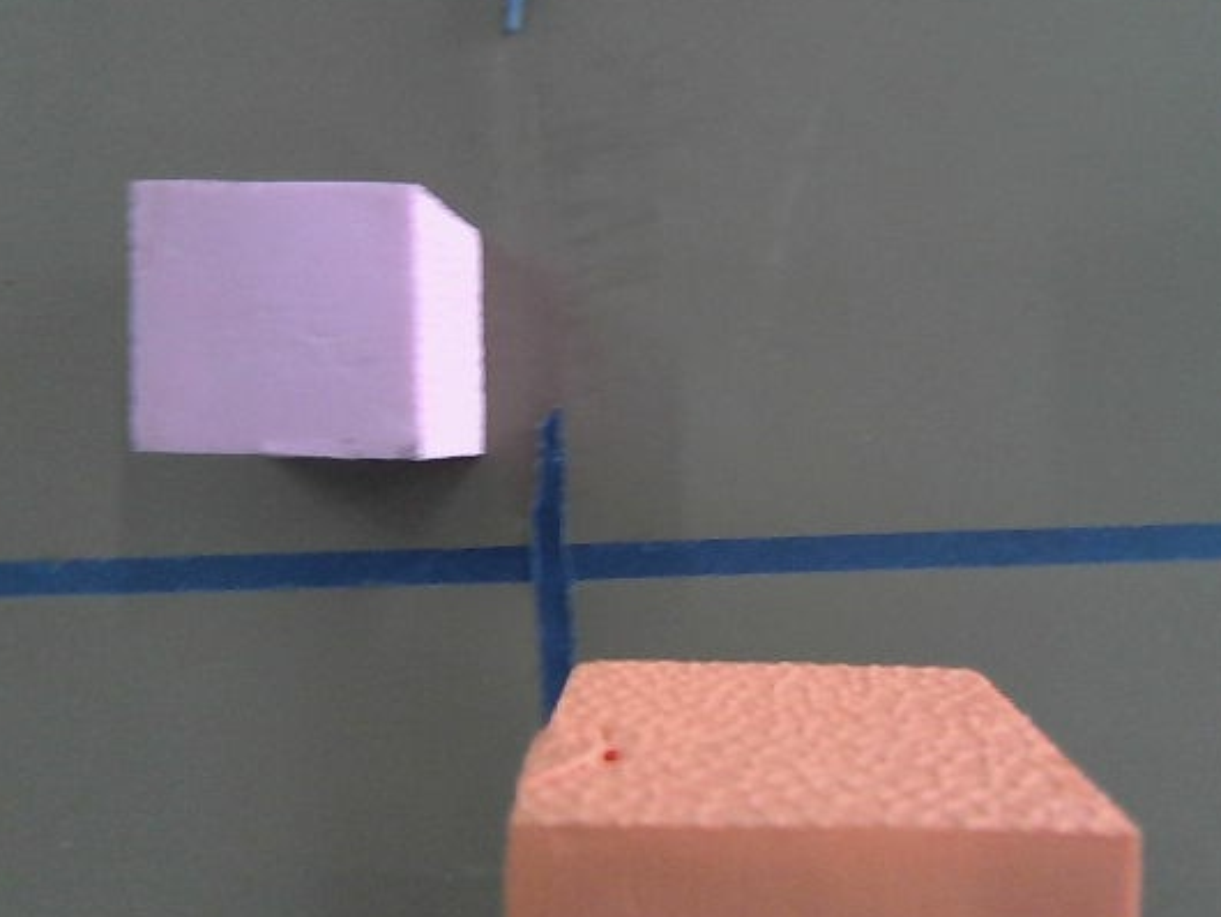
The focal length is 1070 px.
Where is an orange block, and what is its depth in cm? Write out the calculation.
Position in the image: (708, 802)
Opposite edges: (517, 801), (1109, 801)
Size in pixels = 1109 - 517 = 592 px
Actual size ~ 4.8 cm
Distance = focal length * actual size / size in pixels = 1070 * 4.8 / 592 = 8.7 cm
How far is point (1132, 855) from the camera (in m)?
0.083
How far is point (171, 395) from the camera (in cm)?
20.8
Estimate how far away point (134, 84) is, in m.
0.256
